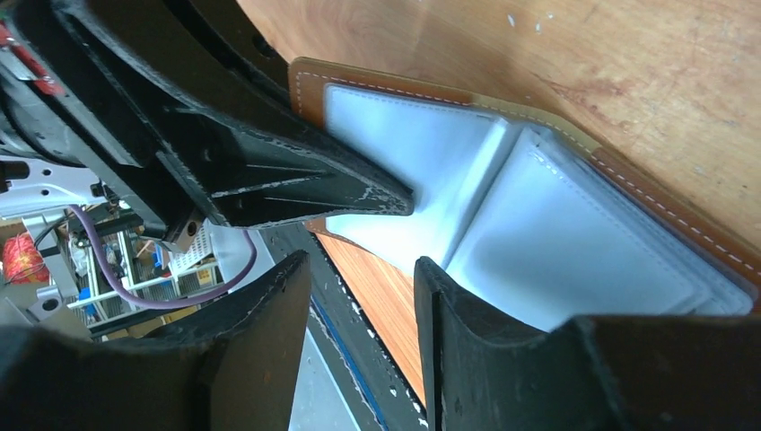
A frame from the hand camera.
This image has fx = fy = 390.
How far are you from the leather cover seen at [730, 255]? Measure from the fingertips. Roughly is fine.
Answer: 108mm.
